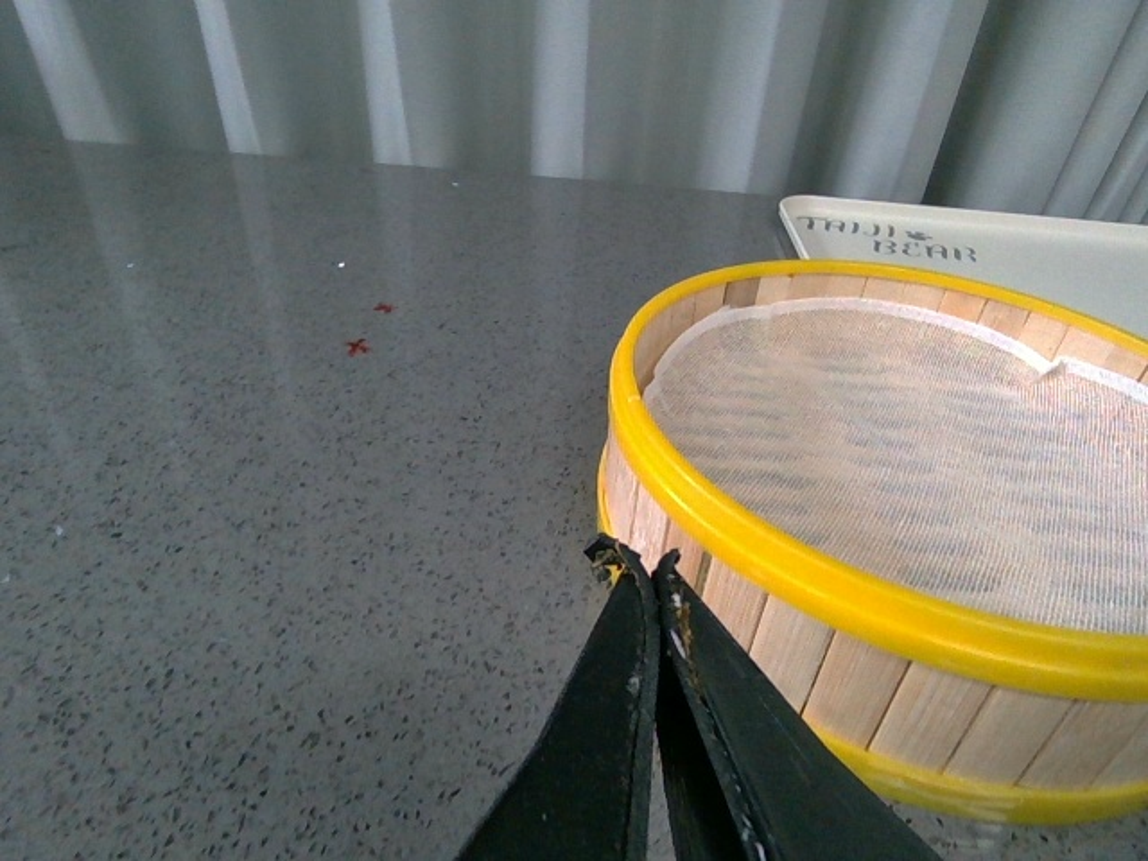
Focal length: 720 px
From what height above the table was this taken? It's 178 mm up.
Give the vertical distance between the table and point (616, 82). Its height is 86 mm.
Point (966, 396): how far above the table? It's 30 mm up.
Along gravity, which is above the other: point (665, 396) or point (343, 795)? Point (665, 396) is higher.
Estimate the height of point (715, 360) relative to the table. Its height is 37 mm.
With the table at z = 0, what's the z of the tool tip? I'd estimate 103 mm.
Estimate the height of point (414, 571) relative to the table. Its height is 0 mm.
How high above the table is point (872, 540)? Its height is 27 mm.
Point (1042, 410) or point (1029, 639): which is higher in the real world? It's point (1029, 639).
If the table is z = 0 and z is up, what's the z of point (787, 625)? Its height is 44 mm.
